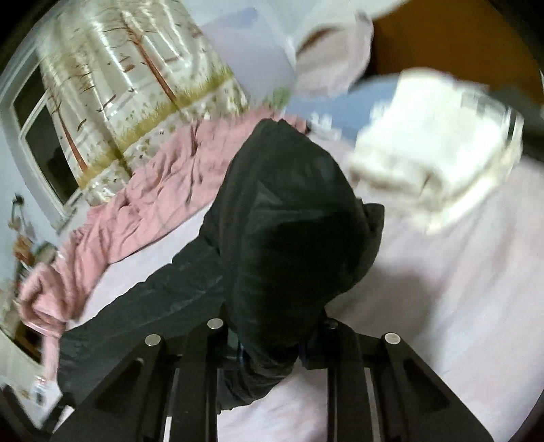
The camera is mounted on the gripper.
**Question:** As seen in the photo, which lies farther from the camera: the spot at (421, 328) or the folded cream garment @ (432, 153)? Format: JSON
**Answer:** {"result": "folded cream garment @ (432, 153)"}

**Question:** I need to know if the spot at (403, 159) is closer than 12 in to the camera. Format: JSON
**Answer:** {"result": true}

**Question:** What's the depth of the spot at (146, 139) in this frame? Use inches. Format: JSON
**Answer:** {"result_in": 37.4}

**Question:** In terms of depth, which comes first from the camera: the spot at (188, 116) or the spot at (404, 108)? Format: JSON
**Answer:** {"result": "spot at (404, 108)"}

